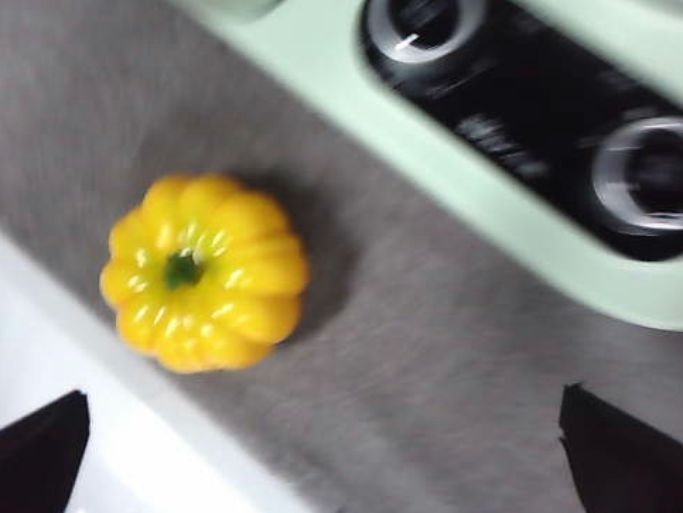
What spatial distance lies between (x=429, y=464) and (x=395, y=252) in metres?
0.09

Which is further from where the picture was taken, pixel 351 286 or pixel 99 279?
pixel 99 279

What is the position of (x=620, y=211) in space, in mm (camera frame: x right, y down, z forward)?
(81, -13, 188)

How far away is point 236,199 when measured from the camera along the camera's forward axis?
0.25 metres

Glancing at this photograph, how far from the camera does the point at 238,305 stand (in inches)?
9.67

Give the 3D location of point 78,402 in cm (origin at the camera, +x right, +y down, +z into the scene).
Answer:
(-4.9, 2.7, 11.9)

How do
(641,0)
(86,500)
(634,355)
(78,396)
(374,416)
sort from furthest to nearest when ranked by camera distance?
(86,500) → (374,416) → (634,355) → (641,0) → (78,396)

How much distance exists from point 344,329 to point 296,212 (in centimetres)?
5.7

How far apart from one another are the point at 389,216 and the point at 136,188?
0.12m

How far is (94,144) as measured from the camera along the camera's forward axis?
1.007 feet

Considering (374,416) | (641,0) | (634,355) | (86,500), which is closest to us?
(641,0)

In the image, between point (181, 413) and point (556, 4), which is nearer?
point (556, 4)

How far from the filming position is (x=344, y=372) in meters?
0.28

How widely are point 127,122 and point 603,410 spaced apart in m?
0.26

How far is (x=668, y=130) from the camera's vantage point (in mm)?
185

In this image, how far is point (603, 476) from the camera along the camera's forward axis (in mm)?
106

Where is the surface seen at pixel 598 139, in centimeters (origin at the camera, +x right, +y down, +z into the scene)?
(8.1, -3.7, 20.4)

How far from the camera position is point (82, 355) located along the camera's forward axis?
0.31 metres

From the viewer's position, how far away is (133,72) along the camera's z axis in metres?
0.30

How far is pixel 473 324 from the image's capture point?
26.8cm

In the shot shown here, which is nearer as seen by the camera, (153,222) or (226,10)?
(226,10)

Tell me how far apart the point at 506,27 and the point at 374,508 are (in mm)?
199

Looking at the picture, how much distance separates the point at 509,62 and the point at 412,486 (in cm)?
17.5
